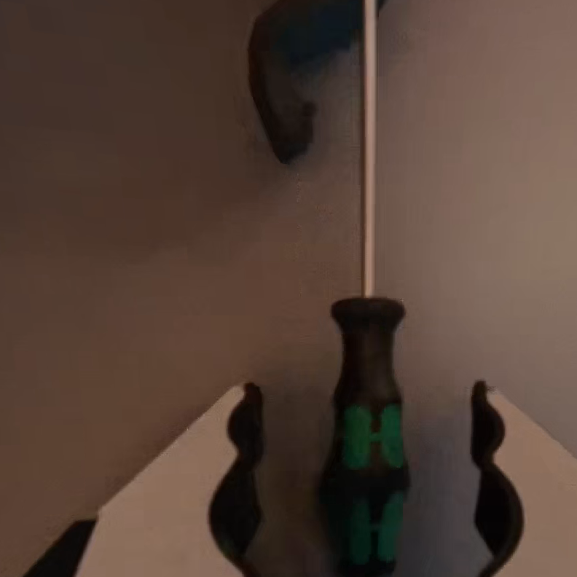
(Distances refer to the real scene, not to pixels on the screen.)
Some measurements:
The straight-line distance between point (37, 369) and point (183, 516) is 84 millimeters.
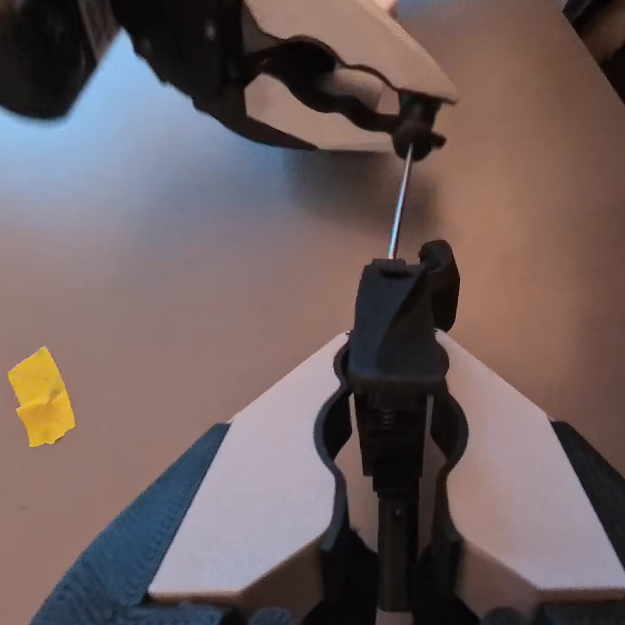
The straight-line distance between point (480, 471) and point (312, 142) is 207 millimeters.
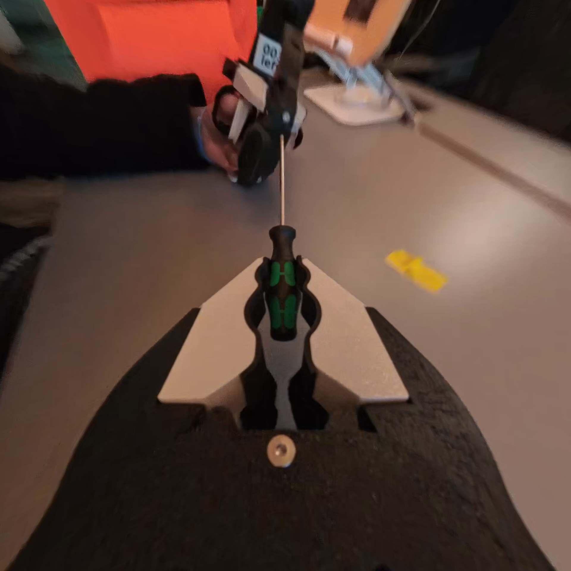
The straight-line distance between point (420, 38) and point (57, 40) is 6682 millimeters.
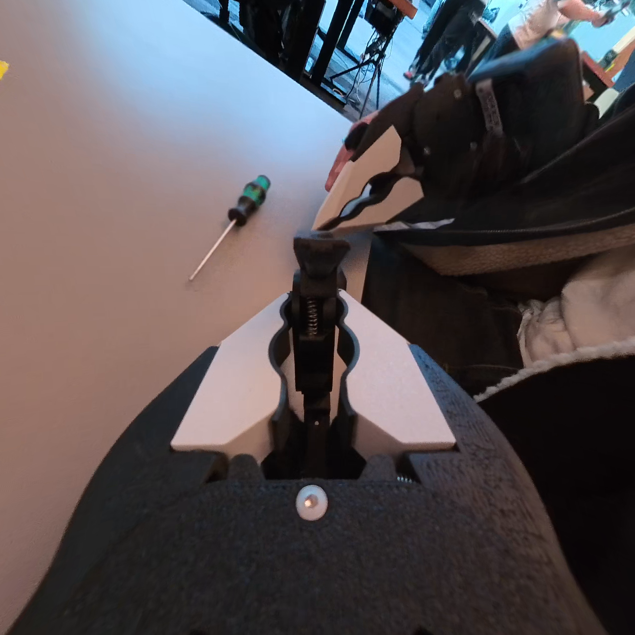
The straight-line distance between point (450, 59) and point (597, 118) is 5534 millimeters.
